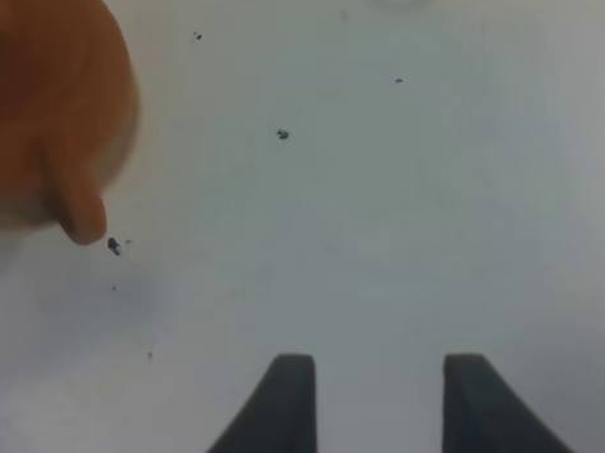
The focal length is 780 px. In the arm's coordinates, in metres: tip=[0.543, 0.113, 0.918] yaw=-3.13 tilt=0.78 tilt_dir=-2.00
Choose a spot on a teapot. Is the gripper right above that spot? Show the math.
Teapot: at (23, 88)
Spot straight below the gripper: (176, 398)
Error right in the image ≈ -0.062 m
Error up in the image ≈ 0.093 m
Image right, in the arm's axes = (cos(yaw), sin(yaw)) = (cos(-3.13), sin(-3.13)) = (-1.000, -0.012)
Image up, in the arm's axes = (-sin(yaw), cos(yaw)) = (0.012, -1.000)
Move = error right × image right + error up × image up = -0.062 × (-1.000, -0.012) + 0.093 × (0.012, -1.000) = (0.063, -0.092) m
New position = tip + move = (0.543, 0.113) + (0.063, -0.092) = (0.606, 0.021) m
Distance to move = √(0.063² + (-0.092)²) = 0.112 m
Lined up (within 0.02 m)? 0.112 ≥ 0.02, so no
